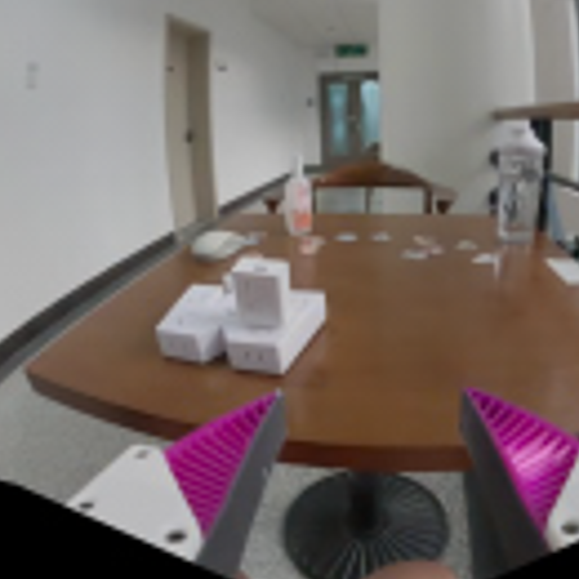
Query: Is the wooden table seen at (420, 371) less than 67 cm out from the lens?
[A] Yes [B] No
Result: [A]
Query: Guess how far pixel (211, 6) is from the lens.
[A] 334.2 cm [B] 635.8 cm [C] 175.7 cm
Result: [A]
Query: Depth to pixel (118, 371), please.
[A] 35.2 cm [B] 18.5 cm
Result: [A]
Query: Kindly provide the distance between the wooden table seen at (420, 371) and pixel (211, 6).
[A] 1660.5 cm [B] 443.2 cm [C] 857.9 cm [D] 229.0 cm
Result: [B]
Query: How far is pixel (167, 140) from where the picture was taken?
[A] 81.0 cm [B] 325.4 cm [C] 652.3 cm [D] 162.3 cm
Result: [B]
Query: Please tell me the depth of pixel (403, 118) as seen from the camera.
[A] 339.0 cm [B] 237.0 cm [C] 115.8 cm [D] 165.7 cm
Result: [D]
